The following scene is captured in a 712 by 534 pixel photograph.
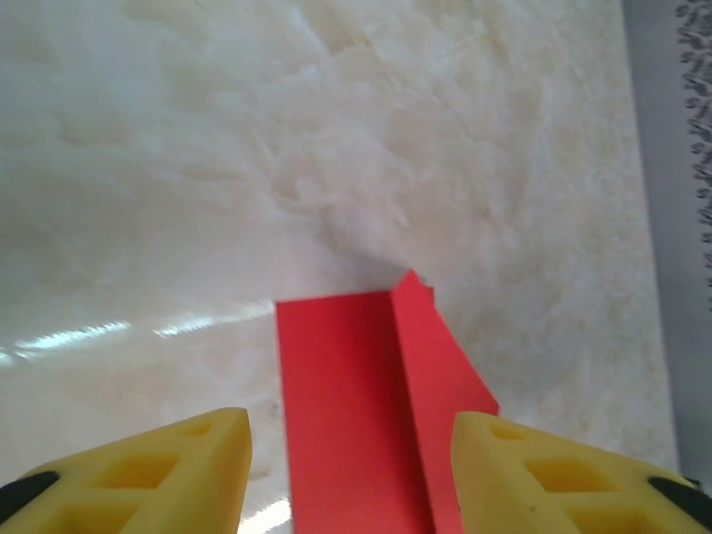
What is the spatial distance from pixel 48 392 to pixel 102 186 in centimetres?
6.3

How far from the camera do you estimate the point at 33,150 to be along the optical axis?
0.410 ft

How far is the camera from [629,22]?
0.59 m

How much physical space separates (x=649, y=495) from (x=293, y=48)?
0.19m

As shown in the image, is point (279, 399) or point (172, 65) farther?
point (279, 399)

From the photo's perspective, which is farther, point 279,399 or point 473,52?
point 473,52

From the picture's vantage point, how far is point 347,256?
203mm

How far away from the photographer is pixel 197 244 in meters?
0.15

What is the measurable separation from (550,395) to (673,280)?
404 millimetres

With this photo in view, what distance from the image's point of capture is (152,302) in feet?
0.47

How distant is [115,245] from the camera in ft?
0.45

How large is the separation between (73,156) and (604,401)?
0.45 metres

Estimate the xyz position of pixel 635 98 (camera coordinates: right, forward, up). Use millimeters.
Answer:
(396, 597, 238)

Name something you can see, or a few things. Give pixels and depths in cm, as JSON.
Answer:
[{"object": "sheet", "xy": [356, 402], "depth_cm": 20.0}]

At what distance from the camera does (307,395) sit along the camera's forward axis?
0.18 metres

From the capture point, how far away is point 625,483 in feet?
0.20

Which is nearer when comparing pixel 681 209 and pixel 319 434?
pixel 319 434

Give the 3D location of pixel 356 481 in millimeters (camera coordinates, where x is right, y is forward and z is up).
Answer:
(3, 197, -95)
